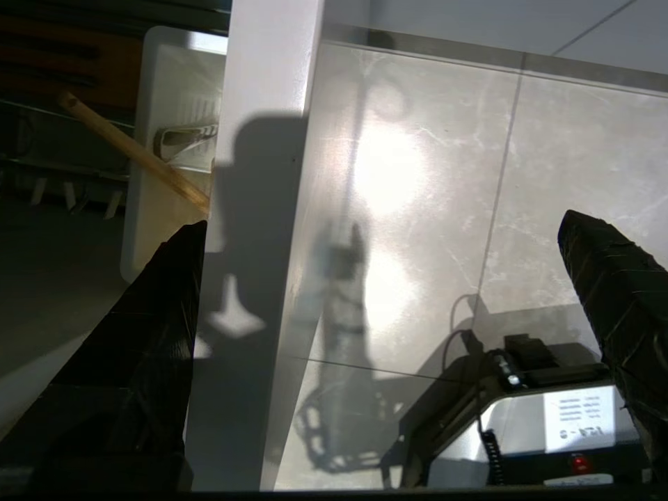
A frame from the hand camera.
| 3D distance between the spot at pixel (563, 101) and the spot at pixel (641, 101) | 14 cm |
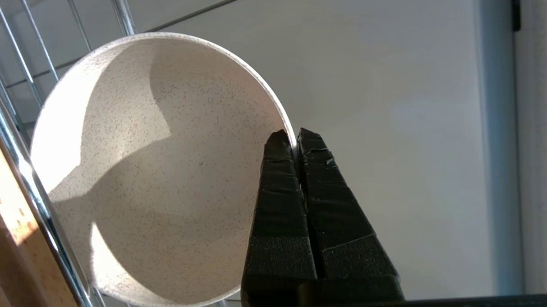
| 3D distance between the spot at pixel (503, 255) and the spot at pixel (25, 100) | 55 cm |
